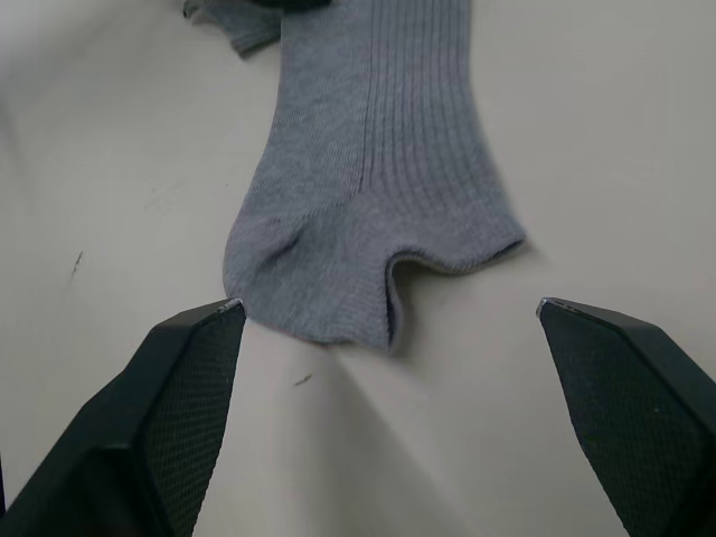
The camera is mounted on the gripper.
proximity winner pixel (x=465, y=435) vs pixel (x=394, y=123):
pixel (x=465, y=435)
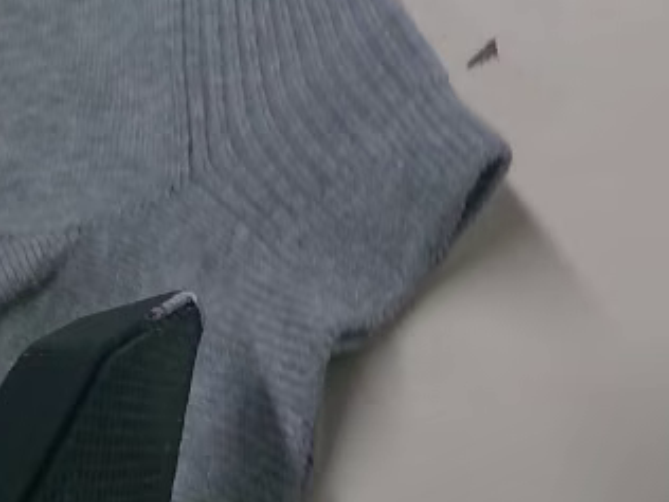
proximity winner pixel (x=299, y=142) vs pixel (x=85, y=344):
pixel (x=85, y=344)
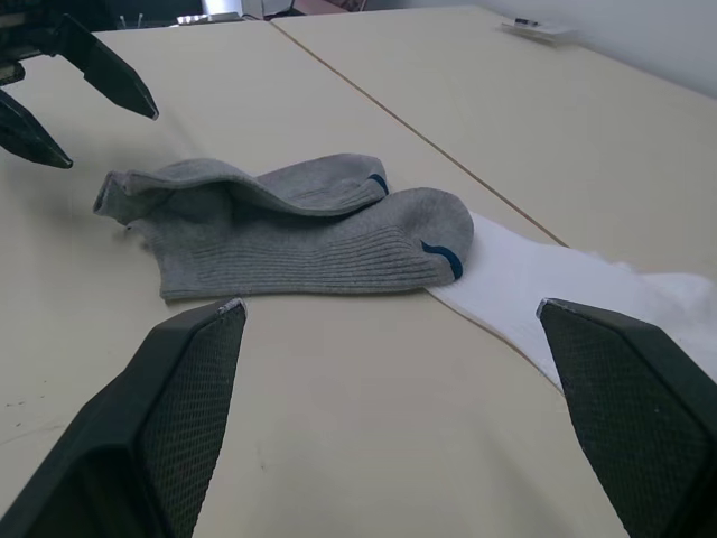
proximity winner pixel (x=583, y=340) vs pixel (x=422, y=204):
pixel (x=583, y=340)
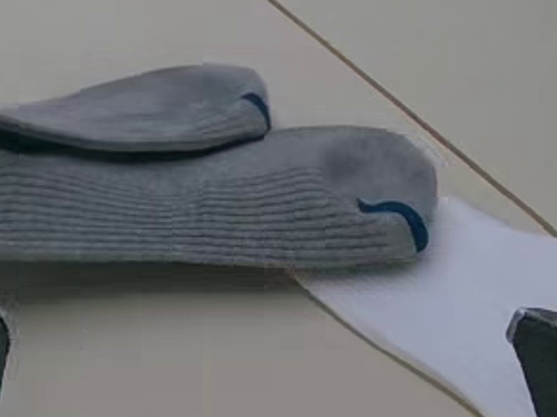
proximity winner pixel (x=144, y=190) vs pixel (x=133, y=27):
pixel (x=144, y=190)
